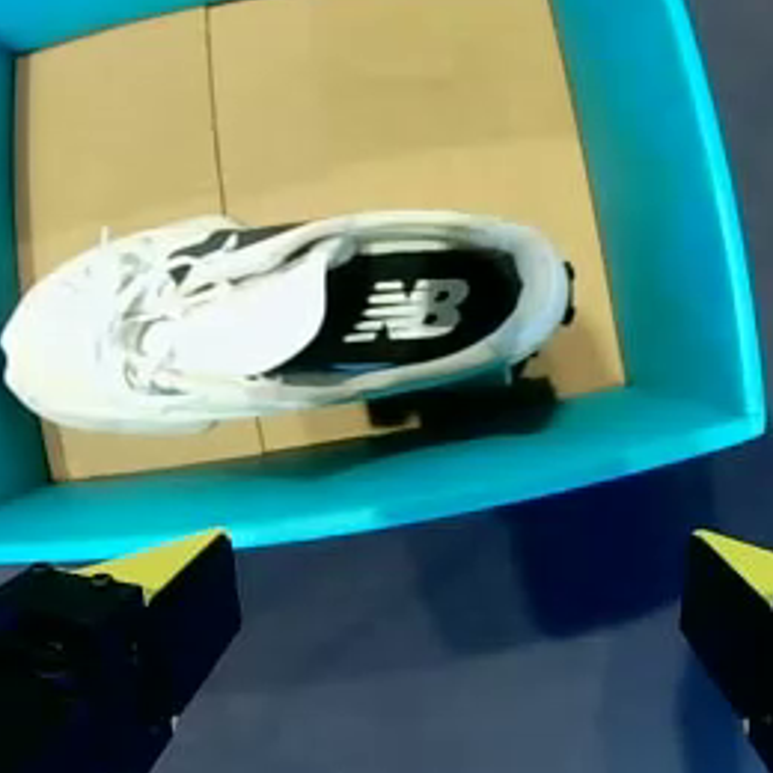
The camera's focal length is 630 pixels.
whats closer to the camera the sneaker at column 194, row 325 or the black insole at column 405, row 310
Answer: The sneaker
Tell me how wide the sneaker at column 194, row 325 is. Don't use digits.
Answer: Three inches
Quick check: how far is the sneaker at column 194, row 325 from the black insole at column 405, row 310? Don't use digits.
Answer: Four inches
